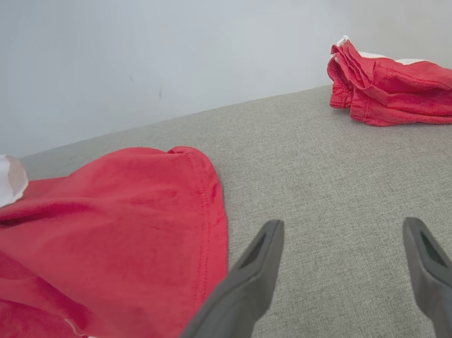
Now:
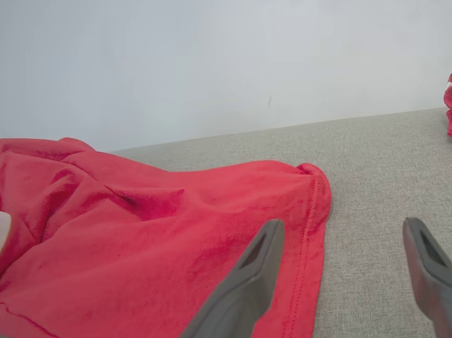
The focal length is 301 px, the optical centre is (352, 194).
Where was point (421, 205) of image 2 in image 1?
[297, 177]
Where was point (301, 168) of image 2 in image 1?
[171, 151]
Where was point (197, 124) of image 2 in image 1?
[79, 128]
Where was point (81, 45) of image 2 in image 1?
out of view
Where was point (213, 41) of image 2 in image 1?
[79, 32]
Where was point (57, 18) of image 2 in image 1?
out of view
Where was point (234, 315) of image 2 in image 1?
on the gripper
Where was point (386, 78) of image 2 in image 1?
[283, 58]
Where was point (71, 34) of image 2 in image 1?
out of view
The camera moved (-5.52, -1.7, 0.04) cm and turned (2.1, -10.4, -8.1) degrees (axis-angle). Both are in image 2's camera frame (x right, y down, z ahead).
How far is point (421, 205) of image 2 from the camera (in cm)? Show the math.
In image 1: (297, 177)
Lens distortion: small
Without the rotation = (297, 177) rotated by (-2.1, 10.4, 8.1) degrees = (354, 185)
Disparity in x = 354 - 421 = -67 px
Pixels from centre = 354 - 352 = 2 px
Depth = (focal length * move right - pixels from centre * move ahead) / disparity = (301 * (-5.52) - 2 * 0.04) / (-67) = (-1661.52 - 0.08) / (-67) = -1661.6 / (-67) = 24.8 cm
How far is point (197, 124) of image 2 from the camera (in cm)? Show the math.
In image 1: (79, 128)
Lens distortion: too large to triangulate
Estimated depth ≈ 60.6 cm
